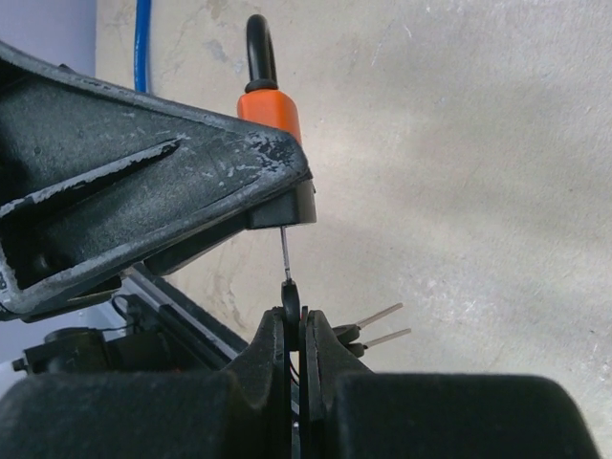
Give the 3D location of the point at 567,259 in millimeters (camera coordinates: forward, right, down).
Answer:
(208, 131, 15)

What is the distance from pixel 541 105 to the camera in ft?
0.685

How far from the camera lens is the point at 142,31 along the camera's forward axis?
459mm

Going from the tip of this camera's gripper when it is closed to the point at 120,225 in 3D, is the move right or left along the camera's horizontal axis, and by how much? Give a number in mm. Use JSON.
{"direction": "left", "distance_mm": 48}

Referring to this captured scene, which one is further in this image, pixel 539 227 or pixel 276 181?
pixel 539 227

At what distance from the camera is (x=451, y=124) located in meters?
0.241

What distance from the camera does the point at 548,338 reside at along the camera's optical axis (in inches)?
8.55

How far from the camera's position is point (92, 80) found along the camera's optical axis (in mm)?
110

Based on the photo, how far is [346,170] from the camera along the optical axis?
0.295 metres

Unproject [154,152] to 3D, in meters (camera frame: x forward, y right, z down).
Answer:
(0.112, -0.041, -0.021)

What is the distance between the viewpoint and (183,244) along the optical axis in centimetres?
16.6

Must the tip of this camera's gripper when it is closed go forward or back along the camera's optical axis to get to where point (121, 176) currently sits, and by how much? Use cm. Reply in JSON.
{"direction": "back", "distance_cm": 3.5}

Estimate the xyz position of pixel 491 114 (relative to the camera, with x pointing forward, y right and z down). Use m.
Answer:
(0.225, 0.101, -0.062)

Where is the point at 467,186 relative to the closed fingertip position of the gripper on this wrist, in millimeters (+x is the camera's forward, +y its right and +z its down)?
(91, 95, -53)

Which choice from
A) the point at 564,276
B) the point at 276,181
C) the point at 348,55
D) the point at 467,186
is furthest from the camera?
the point at 348,55

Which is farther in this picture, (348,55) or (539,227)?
(348,55)

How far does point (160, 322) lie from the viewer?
0.490 m

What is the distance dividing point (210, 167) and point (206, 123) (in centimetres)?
1.2

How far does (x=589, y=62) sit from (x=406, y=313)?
0.554 ft

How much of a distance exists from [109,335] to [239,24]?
0.454 metres

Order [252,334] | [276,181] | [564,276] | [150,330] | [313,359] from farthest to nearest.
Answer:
[150,330], [252,334], [564,276], [276,181], [313,359]

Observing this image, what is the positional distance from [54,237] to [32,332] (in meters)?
0.687

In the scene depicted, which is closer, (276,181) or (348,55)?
(276,181)

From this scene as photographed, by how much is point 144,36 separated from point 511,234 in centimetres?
43.4

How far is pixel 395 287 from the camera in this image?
27.8 cm

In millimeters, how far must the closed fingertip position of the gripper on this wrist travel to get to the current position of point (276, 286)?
214

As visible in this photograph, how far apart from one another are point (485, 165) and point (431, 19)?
9.2 centimetres
